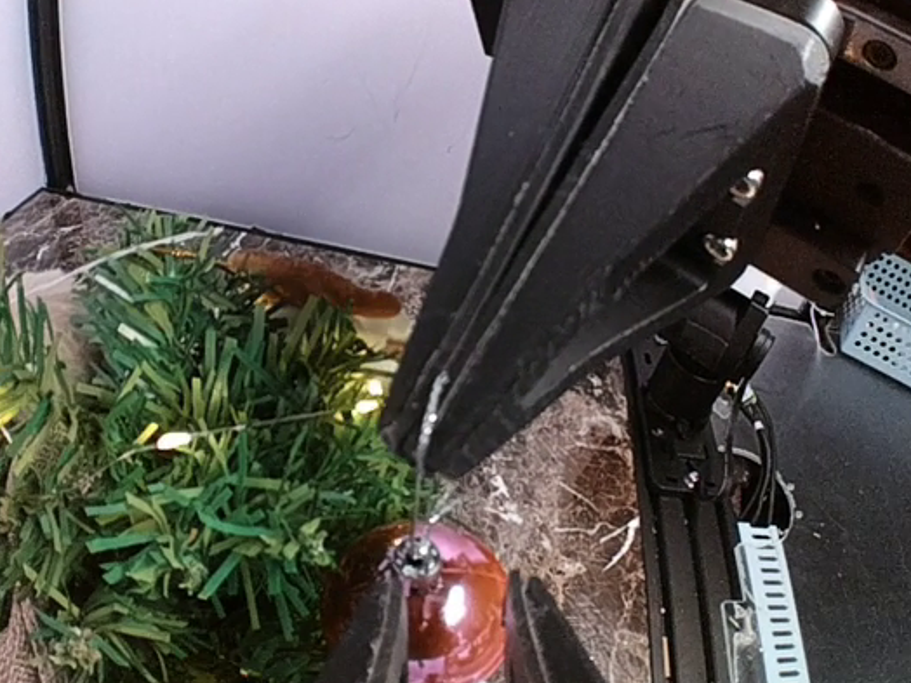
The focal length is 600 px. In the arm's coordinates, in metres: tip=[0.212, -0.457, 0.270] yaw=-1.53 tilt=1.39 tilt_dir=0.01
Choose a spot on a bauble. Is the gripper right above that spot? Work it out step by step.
Bauble: at (423, 614)
Where the gripper would land: (429, 667)
Gap right in the picture ≈ -0.003 m
Gap up in the picture ≈ 0.009 m
Picture right, in the arm's axes = (cos(yaw), sin(yaw)) = (cos(-1.53), sin(-1.53)) = (0.041, -0.999)
Picture up, in the arm's axes = (-sin(yaw), cos(yaw)) = (0.999, 0.041)
Move = gap right · picture right + gap up · picture up = -0.003 · (0.041, -0.999) + 0.009 · (0.999, 0.041) = (0.009, 0.003) m
Goal = tip + move = (0.212, -0.457) + (0.009, 0.003) = (0.221, -0.454) m
Length of the move = √(0.009² + 0.003²) = 0.009 m
Lined up (within 0.02 m)? 0.009 < 0.02, so yes
